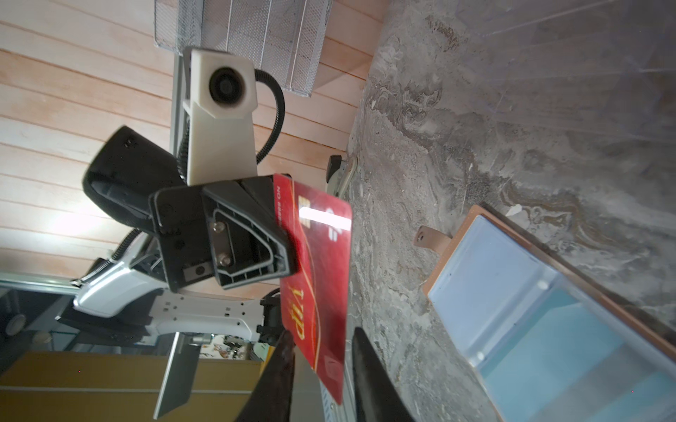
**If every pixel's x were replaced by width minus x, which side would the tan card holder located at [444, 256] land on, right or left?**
Left.

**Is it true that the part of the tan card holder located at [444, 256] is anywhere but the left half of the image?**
Yes.

